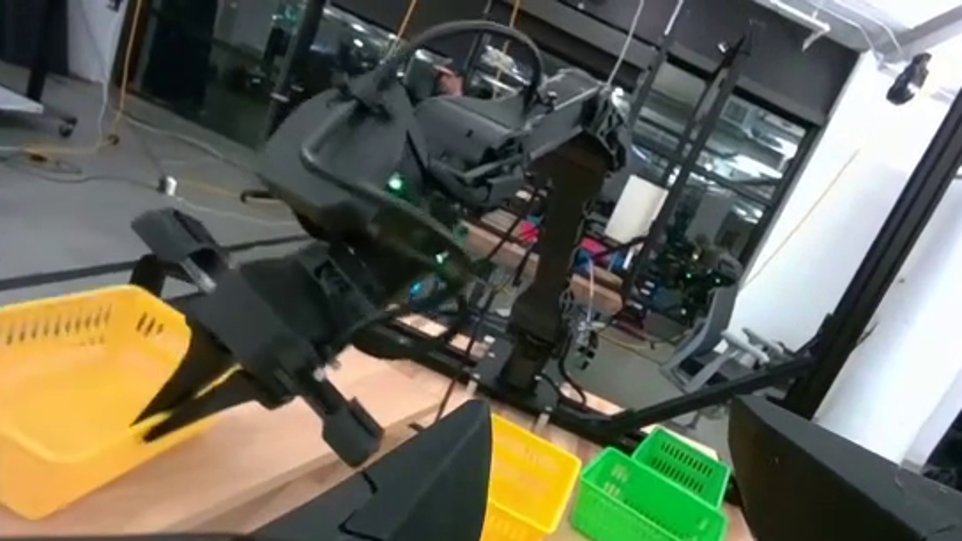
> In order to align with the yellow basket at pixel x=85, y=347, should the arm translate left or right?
Left, that's it.
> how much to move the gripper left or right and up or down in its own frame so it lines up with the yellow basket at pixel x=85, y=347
The gripper should go 34.4 cm to the left and 9.6 cm down.
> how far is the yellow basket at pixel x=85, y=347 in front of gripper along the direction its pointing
About 27.2 cm along the axis.
